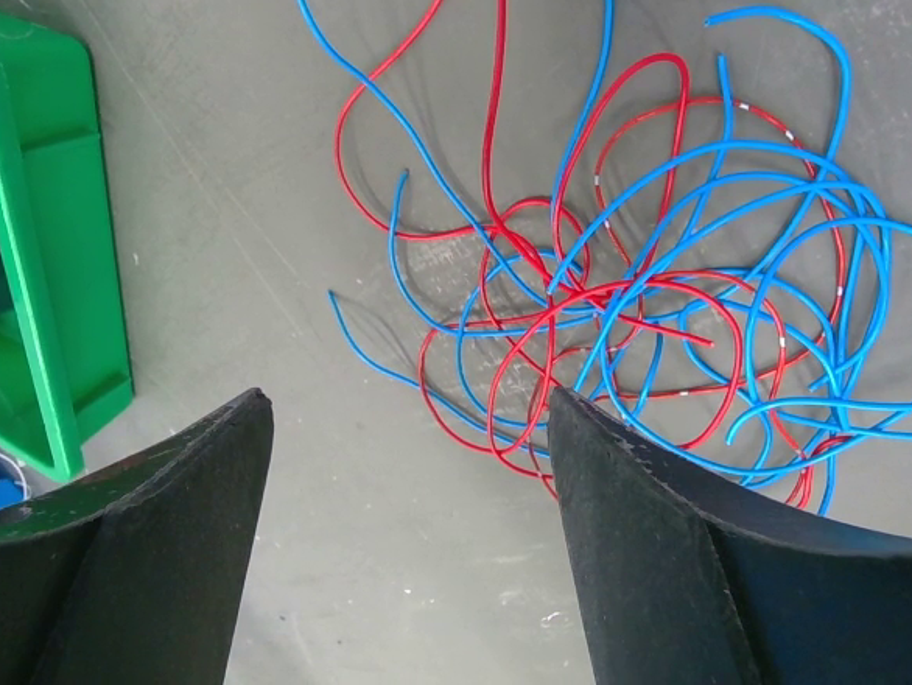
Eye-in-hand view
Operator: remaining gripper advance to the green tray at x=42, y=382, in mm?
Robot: 86
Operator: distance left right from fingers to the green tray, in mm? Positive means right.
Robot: -184
